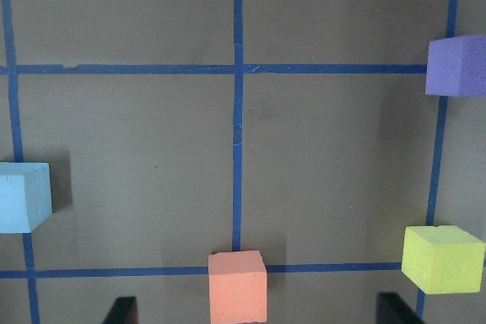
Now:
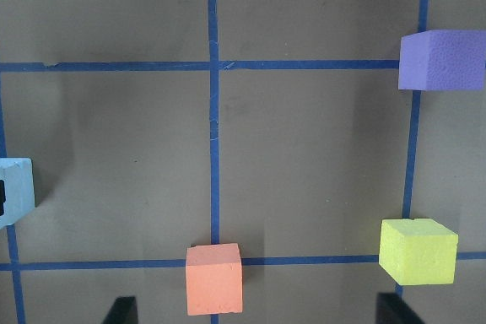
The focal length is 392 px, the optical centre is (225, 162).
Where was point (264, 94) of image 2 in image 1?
[289, 98]
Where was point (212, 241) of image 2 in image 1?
[233, 248]
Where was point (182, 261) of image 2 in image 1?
[203, 268]
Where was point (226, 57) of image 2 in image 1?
[251, 61]
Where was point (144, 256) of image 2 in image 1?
[164, 263]
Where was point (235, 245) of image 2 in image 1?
[257, 252]
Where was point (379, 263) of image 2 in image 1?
[402, 271]
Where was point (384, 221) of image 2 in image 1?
[408, 228]
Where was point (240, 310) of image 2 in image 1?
[264, 319]
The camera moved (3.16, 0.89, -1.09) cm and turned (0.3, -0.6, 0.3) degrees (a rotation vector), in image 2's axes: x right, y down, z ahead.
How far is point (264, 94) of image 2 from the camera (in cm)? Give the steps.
Match in image 1: (289, 98)
Lens distortion: small
Without the rotation = (289, 98) rotated by (-0.3, 0.6, -0.3) degrees = (293, 100)
Disparity in x = 293 - 264 = 29 px
Pixels from centre = 293 - 225 = 68 px
Depth = (focal length * move right - pixels from centre * move ahead) / disparity = (392 * 3.16 - 68 * (-1.09)) / 29 = (1238.72 - (-74.12)) / 29 = 1312.84 / 29 = 45.3 cm
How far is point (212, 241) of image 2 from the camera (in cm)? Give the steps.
Match in image 1: (233, 248)
Lens distortion: small
Without the rotation = (233, 248) rotated by (-0.3, 0.6, -0.3) degrees = (238, 250)
Disparity in x = 238 - 212 = 26 px
Pixels from centre = 238 - 225 = 13 px
Depth = (focal length * move right - pixels from centre * move ahead) / disparity = (392 * 3.16 - 13 * (-1.09)) / 26 = (1238.72 - (-14.17)) / 26 = 1252.89 / 26 = 48.2 cm
